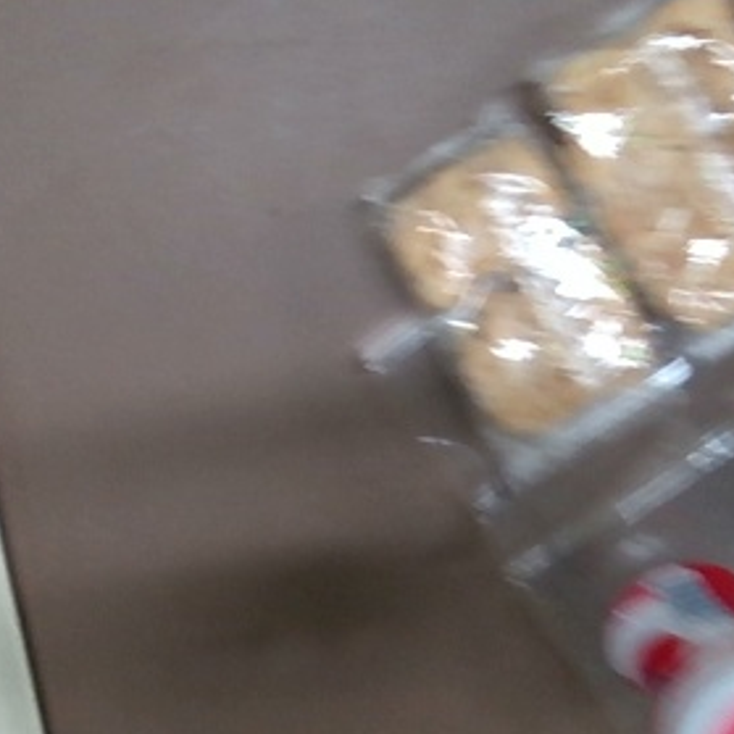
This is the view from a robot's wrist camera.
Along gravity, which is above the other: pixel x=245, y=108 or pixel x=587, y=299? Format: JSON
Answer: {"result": "pixel x=587, y=299"}
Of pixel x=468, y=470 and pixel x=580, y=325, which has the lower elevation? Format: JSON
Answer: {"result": "pixel x=468, y=470"}
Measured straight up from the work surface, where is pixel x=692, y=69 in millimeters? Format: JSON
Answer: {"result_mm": 44}
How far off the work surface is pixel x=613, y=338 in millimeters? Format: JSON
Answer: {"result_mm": 53}
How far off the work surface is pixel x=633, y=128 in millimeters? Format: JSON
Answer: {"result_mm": 42}
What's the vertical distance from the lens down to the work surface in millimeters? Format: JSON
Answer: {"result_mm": 418}
